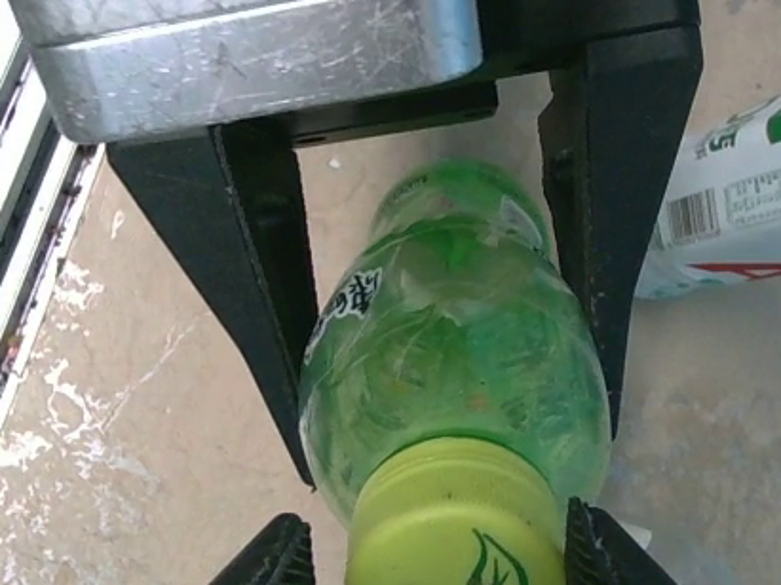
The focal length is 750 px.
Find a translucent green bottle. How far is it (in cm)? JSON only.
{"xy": [453, 424], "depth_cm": 11.8}
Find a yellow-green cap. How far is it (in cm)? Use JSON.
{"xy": [457, 566], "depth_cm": 9.5}
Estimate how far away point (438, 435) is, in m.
0.117
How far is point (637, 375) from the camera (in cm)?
36.2
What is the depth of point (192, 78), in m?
0.066
